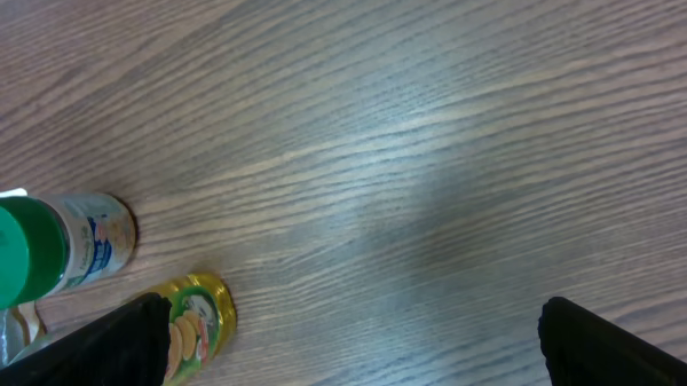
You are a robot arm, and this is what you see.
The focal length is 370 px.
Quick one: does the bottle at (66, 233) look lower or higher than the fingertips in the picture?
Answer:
In the picture, the bottle at (66, 233) appears higher than the fingertips.
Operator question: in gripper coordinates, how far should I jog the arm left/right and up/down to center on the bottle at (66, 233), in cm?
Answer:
You'd move 18.5 centimeters left and 5.5 centimeters down.
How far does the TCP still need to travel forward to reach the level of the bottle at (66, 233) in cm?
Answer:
About 12.1 centimeters, forward only.
